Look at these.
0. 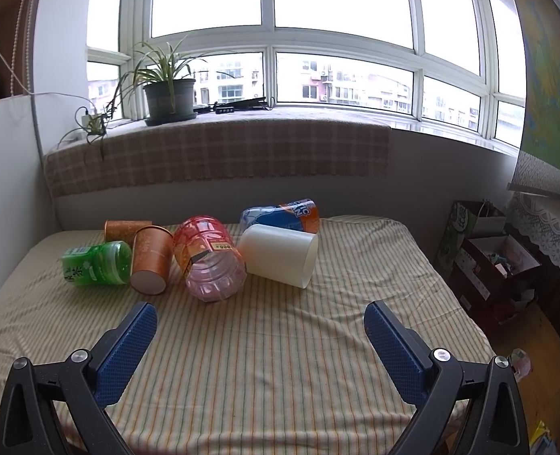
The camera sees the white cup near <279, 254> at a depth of 305 mm.
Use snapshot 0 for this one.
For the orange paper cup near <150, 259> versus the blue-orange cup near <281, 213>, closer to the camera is the orange paper cup.
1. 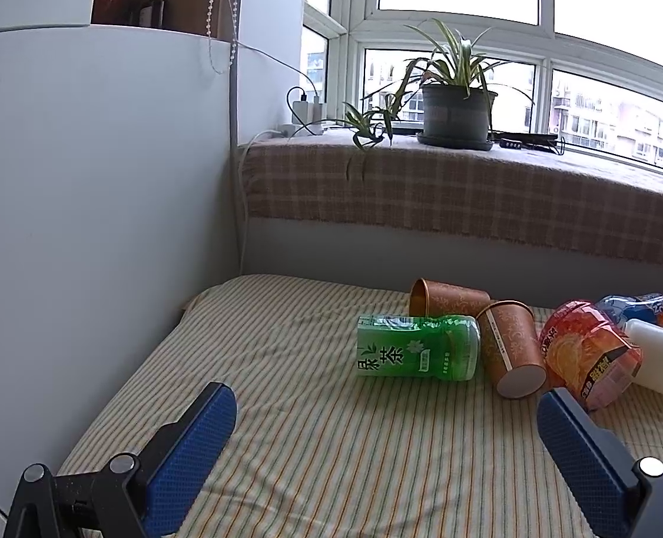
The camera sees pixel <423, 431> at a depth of 282 mm.
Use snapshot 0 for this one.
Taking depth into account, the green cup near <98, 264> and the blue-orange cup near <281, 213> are 293 mm apart.
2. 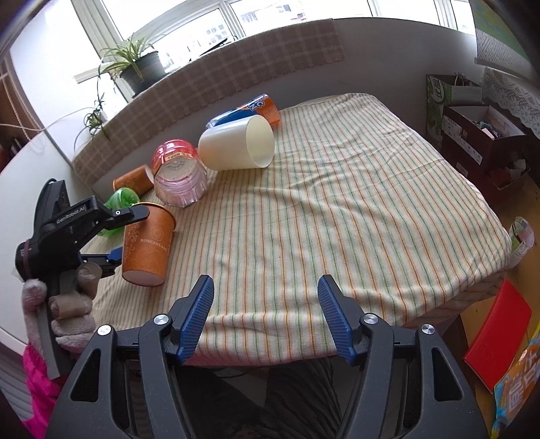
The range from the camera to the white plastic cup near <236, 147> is 246 mm.
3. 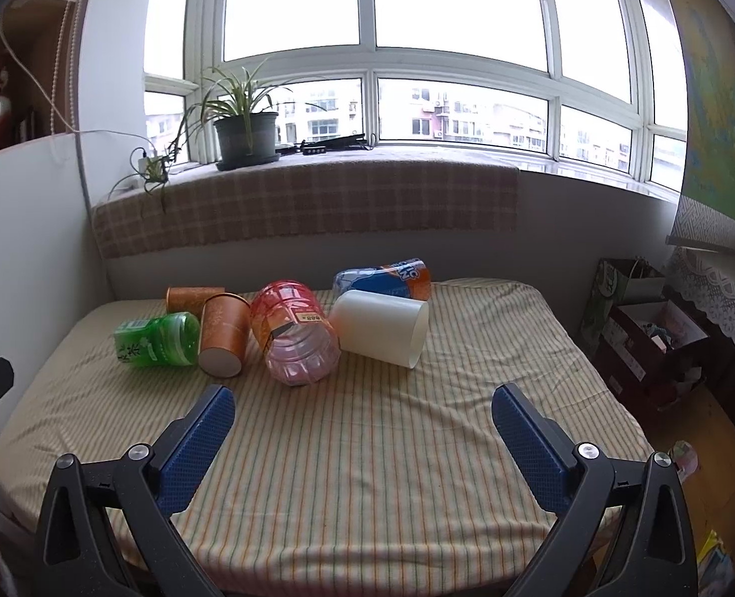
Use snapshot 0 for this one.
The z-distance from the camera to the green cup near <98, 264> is 279 mm.
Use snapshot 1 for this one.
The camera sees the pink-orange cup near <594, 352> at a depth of 260 mm.
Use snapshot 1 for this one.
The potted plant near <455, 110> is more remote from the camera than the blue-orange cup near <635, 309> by 241 mm.
